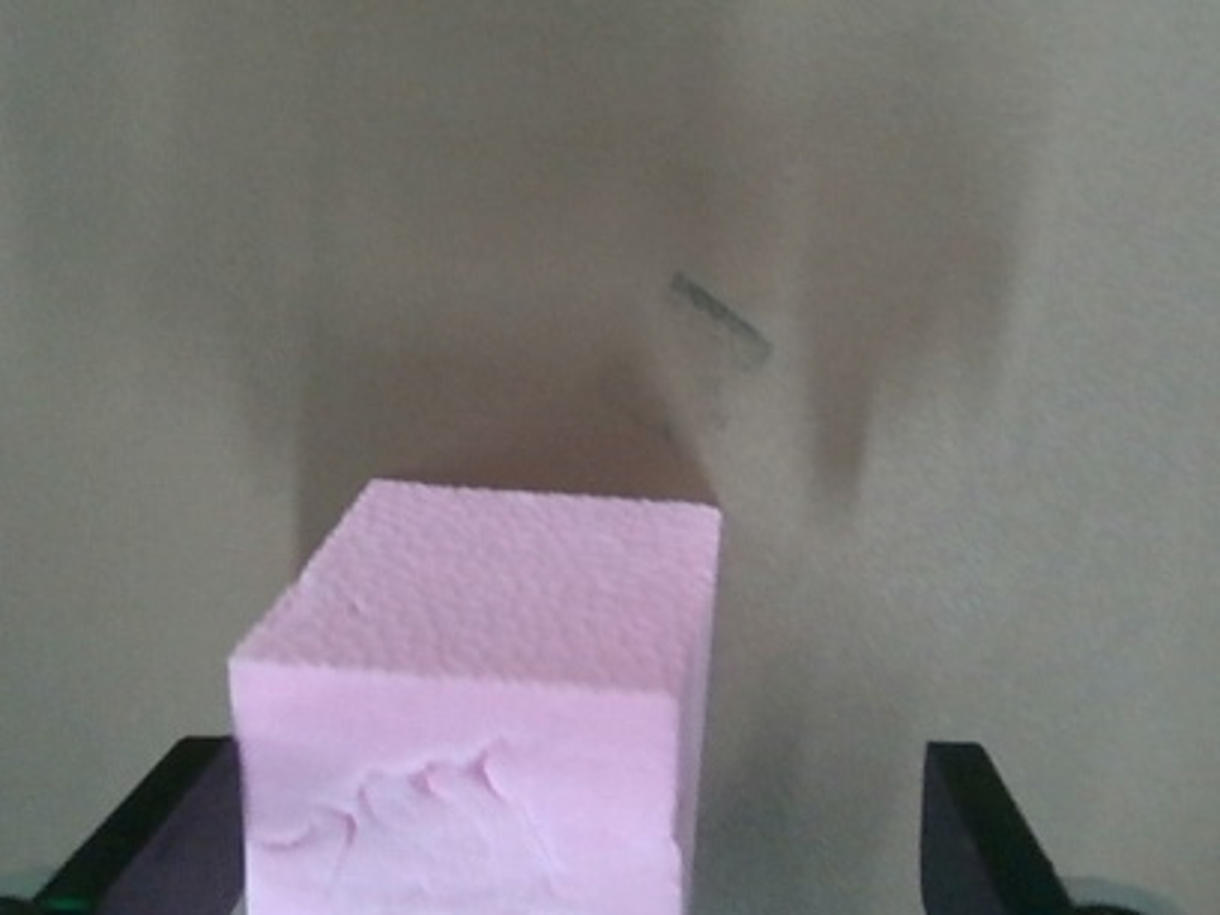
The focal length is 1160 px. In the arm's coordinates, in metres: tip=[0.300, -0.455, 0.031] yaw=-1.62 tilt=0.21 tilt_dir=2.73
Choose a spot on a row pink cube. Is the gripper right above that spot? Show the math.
Row pink cube: at (485, 808)
Going straight down, the gripper lands at: (582, 809)
Error right in the picture ≈ -0.010 m
Error up in the picture ≈ 0.013 m
Picture right, in the arm's axes = (cos(yaw), sin(yaw)) = (cos(-1.62), sin(-1.62)) = (-0.049, -0.999)
Picture up, in the arm's axes = (-sin(yaw), cos(yaw)) = (0.999, -0.049)
Move = error right * picture right + error up * picture up = -0.010 * (-0.049, -0.999) + 0.013 * (0.999, -0.049) = (0.013, 0.009) m
Target = tip + move = (0.300, -0.455) + (0.013, 0.009) = (0.313, -0.446) m
Length of the move = sqrt(0.013^2 + 0.009^2) = 0.016 m
Lined up (within 0.02 m)? 0.016 < 0.02, so yes
